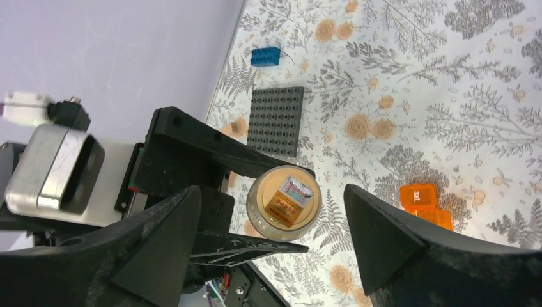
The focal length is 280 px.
From where the picture was taken, the blue brick @ (266,55) is about 54 cm away.
To bring the tool in line with the blue brick @ (266,55), nudge it left.
